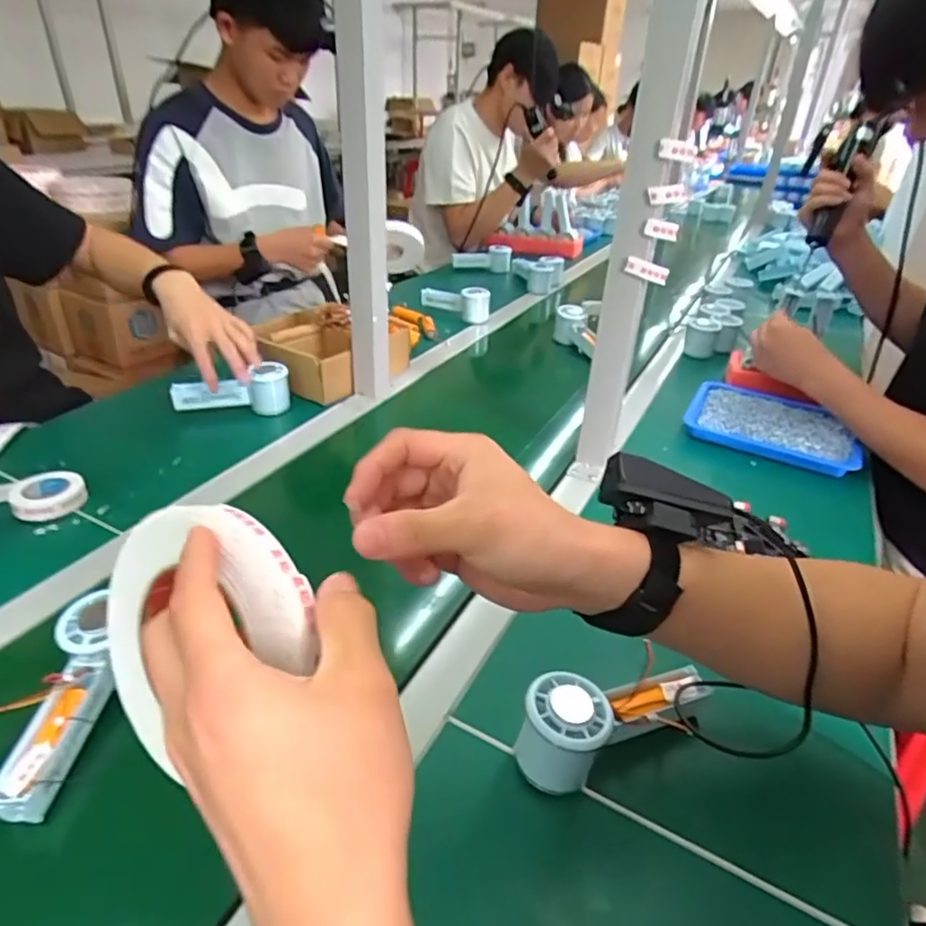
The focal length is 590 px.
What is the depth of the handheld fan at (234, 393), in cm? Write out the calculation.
Edges: (170, 389), (290, 389)
Physical span ~ 16.4 cm
Span in the image = 290 - 170 = 120 px
Depth = focal length * physical span / span in the image = 590 * 16.4 / 120 = 80.6 cm
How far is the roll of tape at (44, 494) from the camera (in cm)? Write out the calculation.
Edges: (0, 500), (84, 479)
Physical span ~ 9.3 cm
Span in the image = sqrt((84 - 0)**2 + (500 - 479)**2) = 87 px
Depth = focal length * physical span / span in the image = 590 * 9.3 / 87 = 63.1 cm
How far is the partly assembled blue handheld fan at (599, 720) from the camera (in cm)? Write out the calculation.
Edges: (535, 787), (692, 666)
Physical span ~ 14.2 cm
Span in the image = sqrt((692 - 535)**2 + (787 - 666)**2) = 198 px
Depth = focal length * physical span / span in the image = 590 * 14.2 / 198 = 42.3 cm
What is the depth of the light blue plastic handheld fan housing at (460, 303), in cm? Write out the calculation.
Edges: (421, 302), (490, 302)
Physical span ~ 14.2 cm
Span in the image = 490 - 421 = 69 px
Depth = focal length * physical span / span in the image = 590 * 14.2 / 69 = 121.4 cm
